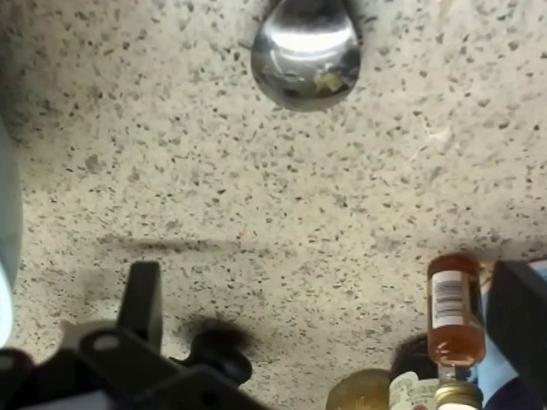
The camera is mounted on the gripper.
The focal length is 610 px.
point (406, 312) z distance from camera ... 34 cm
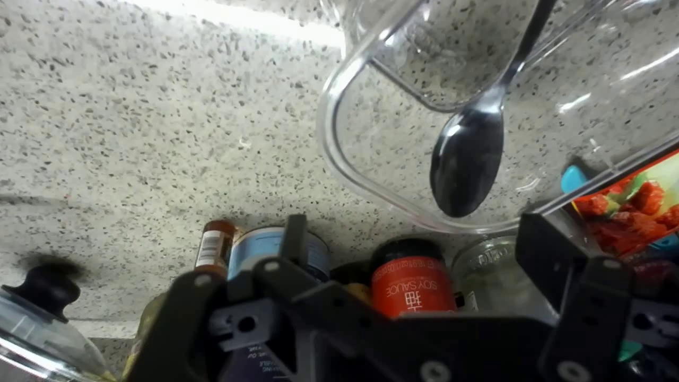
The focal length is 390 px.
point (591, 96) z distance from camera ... 24 cm
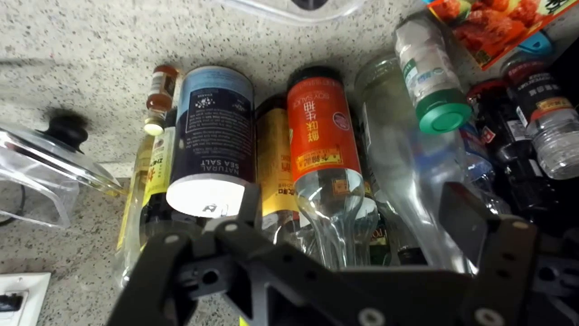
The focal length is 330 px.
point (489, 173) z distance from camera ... 38 cm
